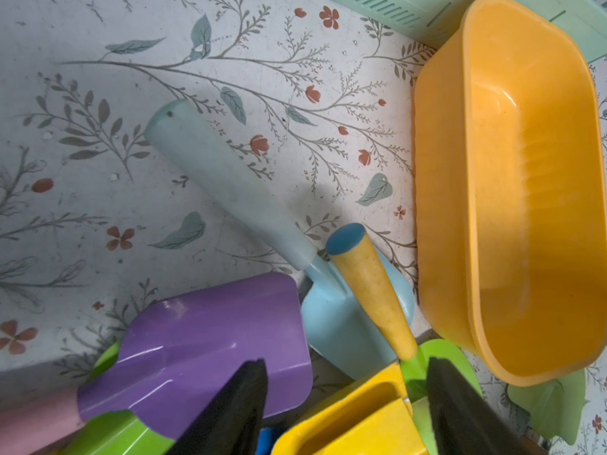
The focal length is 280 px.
Gripper pointing at the purple shovel with under 40 millimetres of offset from its axis? -> Nope.
With 70 millimetres more along my pointing direction, would I still be short of the purple shovel? -> Nope.
